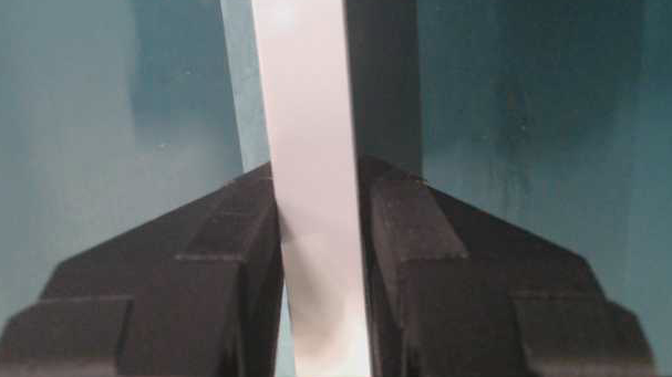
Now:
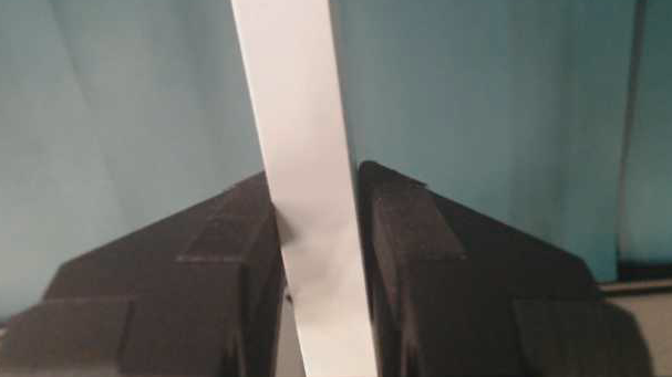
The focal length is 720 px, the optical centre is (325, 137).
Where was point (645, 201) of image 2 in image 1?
out of view
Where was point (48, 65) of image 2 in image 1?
out of view
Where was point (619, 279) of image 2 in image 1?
out of view
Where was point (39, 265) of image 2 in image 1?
out of view
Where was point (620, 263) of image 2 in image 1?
out of view
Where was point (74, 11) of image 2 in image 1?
out of view
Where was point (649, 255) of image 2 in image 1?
out of view
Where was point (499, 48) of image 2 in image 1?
out of view
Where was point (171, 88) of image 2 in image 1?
out of view
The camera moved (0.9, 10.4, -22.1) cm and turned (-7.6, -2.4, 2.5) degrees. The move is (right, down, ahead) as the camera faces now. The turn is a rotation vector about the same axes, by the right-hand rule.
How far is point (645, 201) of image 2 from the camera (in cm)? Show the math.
Match in image 1: out of view, so can't triangulate
Depth ≈ 46.2 cm
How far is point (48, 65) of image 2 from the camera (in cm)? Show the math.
Match in image 1: out of view, so can't triangulate
Depth ≈ 44.6 cm
